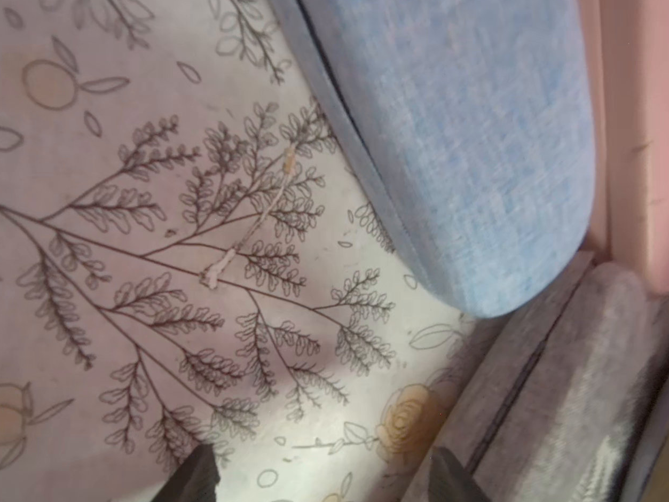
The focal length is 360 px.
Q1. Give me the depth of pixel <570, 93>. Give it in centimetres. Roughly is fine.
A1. ~9cm.

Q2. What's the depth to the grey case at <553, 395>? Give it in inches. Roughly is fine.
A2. ~4in.

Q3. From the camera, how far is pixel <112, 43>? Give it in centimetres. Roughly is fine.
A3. ~8cm.

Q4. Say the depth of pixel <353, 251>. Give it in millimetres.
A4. ~112mm.

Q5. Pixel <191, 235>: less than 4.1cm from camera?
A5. No.

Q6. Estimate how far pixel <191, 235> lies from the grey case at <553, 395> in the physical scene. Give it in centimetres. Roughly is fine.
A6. ~12cm.

